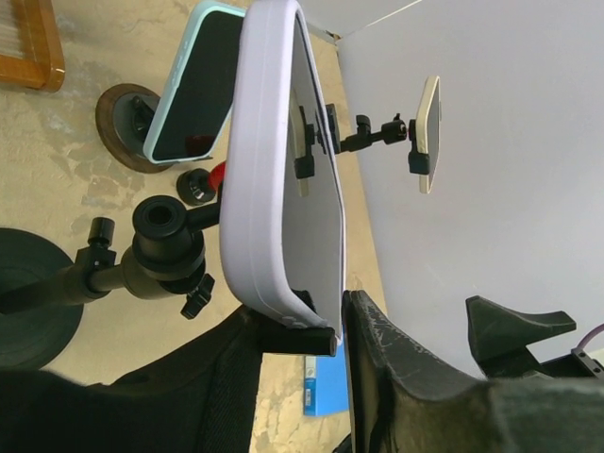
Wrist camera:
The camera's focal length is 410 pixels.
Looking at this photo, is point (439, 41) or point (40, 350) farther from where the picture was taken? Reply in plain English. Out of point (439, 41) and point (40, 350), the one further from the camera is point (439, 41).
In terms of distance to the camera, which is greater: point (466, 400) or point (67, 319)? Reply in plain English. In terms of distance to the camera, between point (466, 400) and point (67, 319) the larger belongs to point (67, 319).
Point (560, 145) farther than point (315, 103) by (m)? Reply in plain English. Measured from the camera, point (560, 145) sits behind point (315, 103) by 0.535 metres.
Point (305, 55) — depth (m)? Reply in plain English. From the lens, point (305, 55) is about 0.108 metres away.
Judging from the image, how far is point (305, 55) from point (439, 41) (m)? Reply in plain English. The estimated distance from point (439, 41) to point (305, 55) is 0.787 metres.
